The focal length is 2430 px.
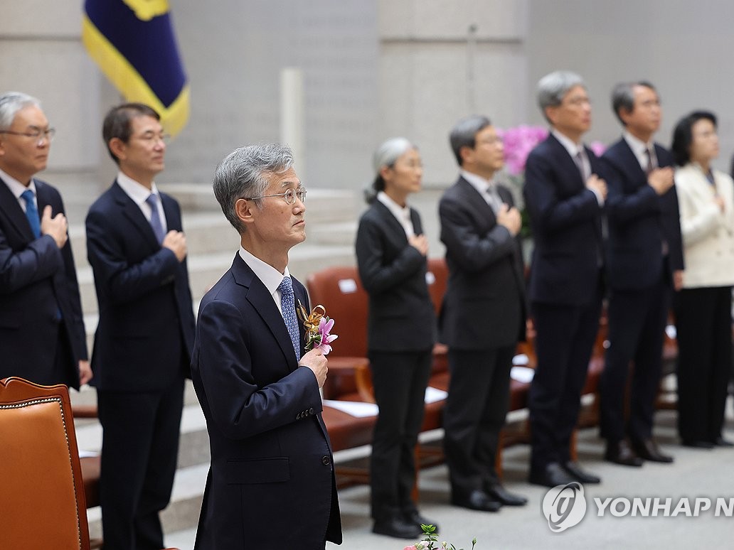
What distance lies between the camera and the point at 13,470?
21.0ft

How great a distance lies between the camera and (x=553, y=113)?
11.5m

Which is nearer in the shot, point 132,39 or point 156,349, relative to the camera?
point 156,349

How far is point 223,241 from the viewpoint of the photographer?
1527 cm

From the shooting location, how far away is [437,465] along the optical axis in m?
12.7

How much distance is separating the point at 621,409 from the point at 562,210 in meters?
1.92

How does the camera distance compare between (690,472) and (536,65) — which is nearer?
(690,472)

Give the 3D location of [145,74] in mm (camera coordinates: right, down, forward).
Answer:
(-1176, -1067, 12913)

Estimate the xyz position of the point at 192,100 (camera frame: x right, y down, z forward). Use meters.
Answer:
(-1.48, -1.48, 20.67)

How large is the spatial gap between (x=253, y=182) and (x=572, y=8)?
14.6m

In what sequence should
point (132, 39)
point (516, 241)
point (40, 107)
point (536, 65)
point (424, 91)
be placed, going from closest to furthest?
point (40, 107), point (516, 241), point (132, 39), point (424, 91), point (536, 65)

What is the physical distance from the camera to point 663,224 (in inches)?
487

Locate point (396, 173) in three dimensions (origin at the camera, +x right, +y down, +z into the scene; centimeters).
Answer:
(12, -42, 1004)

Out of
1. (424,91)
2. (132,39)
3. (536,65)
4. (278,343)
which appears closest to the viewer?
(278,343)

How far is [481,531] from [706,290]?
10.7ft

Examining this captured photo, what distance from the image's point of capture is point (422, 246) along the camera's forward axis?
9.94 metres

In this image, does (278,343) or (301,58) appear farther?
(301,58)

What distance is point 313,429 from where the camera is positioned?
575 cm

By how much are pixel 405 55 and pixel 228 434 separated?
1055 centimetres

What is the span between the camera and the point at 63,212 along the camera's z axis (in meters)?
8.82

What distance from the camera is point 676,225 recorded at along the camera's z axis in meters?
12.5

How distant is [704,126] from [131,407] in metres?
5.40

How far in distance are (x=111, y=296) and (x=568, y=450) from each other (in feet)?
12.9
